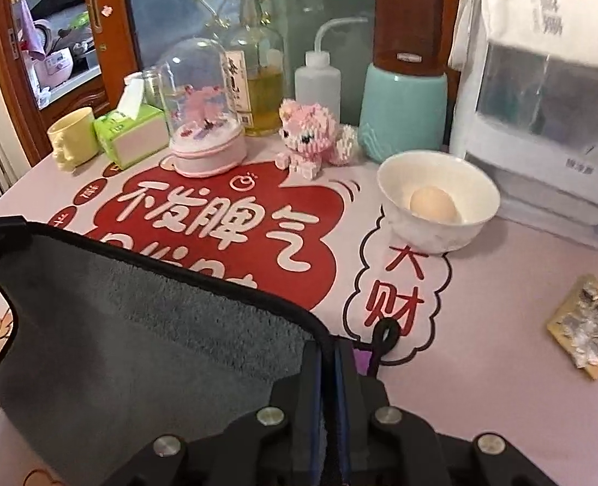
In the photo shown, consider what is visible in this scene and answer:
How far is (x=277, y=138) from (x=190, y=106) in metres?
0.140

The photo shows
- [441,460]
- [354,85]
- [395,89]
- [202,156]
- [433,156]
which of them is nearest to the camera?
[441,460]

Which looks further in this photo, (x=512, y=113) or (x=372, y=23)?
(x=372, y=23)

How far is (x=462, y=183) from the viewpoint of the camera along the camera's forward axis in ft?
0.969

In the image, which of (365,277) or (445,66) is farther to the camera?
(445,66)

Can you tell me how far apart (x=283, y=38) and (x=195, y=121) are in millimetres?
200

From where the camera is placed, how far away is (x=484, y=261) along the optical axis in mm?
288

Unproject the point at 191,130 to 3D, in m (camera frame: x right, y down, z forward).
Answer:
(-0.146, -0.152, 0.415)

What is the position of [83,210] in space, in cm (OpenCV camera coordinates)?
(-30.5, -4.9, 39.8)

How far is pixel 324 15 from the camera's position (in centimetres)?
42.3

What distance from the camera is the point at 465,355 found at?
22.3 centimetres

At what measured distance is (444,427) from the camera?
0.186 meters

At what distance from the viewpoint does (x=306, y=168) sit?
391mm

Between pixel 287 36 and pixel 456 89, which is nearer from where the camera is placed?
pixel 456 89

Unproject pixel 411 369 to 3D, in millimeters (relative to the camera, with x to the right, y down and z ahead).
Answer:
(82, 92, 222)

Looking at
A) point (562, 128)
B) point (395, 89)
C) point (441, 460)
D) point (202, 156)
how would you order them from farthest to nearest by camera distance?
point (202, 156)
point (395, 89)
point (562, 128)
point (441, 460)

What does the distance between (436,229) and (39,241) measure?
31.6cm

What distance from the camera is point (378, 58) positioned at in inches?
14.22

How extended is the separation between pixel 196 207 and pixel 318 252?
0.527 feet

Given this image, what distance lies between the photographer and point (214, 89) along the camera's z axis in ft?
1.297

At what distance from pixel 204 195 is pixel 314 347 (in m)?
0.314

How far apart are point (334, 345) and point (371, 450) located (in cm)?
5.4

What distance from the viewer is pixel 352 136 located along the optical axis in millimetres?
376
